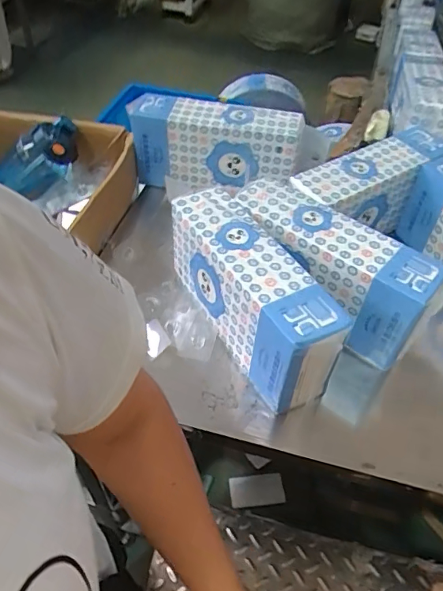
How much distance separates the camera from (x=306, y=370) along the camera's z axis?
56.1 cm

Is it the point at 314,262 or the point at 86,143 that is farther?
the point at 86,143

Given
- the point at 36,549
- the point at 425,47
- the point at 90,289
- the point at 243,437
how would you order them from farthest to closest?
1. the point at 425,47
2. the point at 243,437
3. the point at 90,289
4. the point at 36,549

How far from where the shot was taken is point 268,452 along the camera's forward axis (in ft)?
1.986

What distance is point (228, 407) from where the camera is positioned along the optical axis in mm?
637

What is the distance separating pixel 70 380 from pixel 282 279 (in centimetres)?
36.7

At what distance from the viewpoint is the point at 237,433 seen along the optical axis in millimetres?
603

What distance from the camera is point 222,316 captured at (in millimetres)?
668

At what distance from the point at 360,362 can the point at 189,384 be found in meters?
0.264

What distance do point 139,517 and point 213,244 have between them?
34.8 centimetres

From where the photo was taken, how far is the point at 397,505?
1320 mm

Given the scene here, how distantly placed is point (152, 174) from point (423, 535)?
3.941ft

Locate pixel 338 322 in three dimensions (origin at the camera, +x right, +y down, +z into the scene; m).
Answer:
(0.138, 0.032, 0.544)

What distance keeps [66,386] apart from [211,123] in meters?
0.667

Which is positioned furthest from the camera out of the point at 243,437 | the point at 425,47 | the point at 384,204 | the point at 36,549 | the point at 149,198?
the point at 425,47

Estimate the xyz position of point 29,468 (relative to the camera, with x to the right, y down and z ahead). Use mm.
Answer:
(-94, 85, 225)

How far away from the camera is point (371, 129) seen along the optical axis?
101.8cm

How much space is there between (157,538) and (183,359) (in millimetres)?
295

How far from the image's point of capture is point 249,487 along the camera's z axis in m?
1.329

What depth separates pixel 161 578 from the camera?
0.760 m

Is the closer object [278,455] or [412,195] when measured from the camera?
[278,455]

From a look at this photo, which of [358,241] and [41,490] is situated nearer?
[41,490]

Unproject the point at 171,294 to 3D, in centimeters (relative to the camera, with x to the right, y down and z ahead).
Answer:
(-8.3, -0.2, 75.9)
